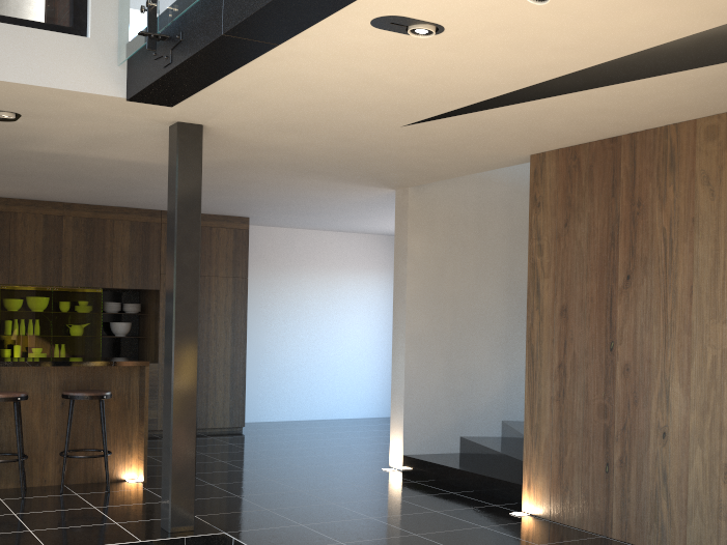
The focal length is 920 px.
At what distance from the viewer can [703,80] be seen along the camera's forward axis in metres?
4.84

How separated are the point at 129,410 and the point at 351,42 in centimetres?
460

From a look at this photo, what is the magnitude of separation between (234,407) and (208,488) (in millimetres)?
3903

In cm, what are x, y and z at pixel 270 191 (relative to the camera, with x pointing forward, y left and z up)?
(921, 93, 81)

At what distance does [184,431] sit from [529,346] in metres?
2.63

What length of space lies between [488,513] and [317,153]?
302 cm

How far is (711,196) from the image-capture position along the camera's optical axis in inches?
219

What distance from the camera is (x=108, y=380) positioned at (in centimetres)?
773

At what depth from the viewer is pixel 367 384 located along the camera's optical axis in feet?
44.0

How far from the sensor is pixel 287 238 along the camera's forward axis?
12.8 meters

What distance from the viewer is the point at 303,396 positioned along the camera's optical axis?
12.9 meters

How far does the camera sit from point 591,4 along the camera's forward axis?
12.3ft

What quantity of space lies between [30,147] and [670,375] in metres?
4.93

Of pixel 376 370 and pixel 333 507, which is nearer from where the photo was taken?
pixel 333 507

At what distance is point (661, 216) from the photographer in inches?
232

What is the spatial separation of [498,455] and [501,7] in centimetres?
492

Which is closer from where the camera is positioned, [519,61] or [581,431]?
[519,61]

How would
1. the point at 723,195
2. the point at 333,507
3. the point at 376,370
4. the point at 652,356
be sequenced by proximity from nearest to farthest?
the point at 723,195, the point at 652,356, the point at 333,507, the point at 376,370

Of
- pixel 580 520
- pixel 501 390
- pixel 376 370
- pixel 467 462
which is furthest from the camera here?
pixel 376 370

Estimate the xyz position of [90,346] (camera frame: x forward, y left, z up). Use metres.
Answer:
(10.91, 3.27, -0.89)

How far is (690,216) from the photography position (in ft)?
18.7

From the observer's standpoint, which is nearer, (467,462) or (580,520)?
(580,520)

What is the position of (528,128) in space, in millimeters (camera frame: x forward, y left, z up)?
(6090, -1074, 933)
